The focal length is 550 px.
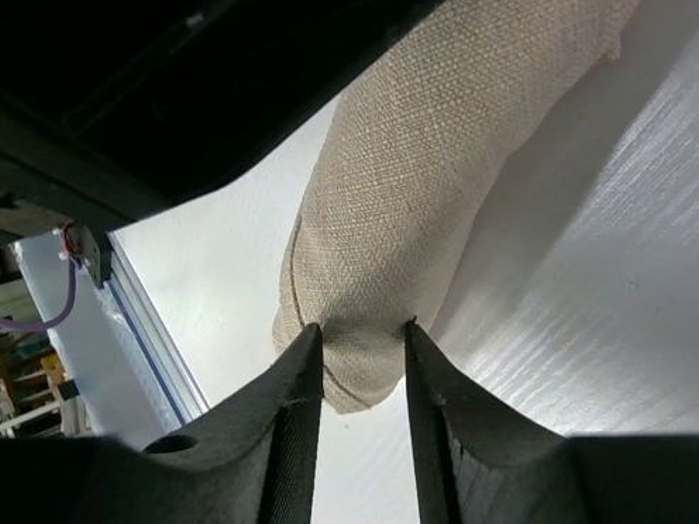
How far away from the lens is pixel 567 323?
0.139m

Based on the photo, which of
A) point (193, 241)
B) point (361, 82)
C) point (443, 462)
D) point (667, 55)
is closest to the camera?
point (443, 462)

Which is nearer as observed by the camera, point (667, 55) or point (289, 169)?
point (667, 55)

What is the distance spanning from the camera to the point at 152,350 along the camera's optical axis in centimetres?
47.5

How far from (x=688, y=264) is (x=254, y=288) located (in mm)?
209

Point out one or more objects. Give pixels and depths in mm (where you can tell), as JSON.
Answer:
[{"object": "frame post", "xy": [78, 293]}, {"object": "roll", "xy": [458, 152], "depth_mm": 119}]

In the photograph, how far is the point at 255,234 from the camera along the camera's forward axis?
0.860 ft

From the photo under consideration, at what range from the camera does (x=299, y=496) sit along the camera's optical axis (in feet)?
0.326

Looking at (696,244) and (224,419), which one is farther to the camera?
(696,244)

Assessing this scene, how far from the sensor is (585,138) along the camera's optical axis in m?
0.120

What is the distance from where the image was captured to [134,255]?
43.2 centimetres

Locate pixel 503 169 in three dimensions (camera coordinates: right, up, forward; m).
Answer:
(0.040, 0.024, 0.140)

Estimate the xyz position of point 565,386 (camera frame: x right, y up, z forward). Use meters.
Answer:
(0.058, -0.034, 0.146)

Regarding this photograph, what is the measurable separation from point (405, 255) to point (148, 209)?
2.84 inches

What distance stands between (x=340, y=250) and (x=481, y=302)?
49 mm

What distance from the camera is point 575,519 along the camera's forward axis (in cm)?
3.8

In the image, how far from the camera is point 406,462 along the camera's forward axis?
22.2 cm

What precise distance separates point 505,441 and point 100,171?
0.061 meters
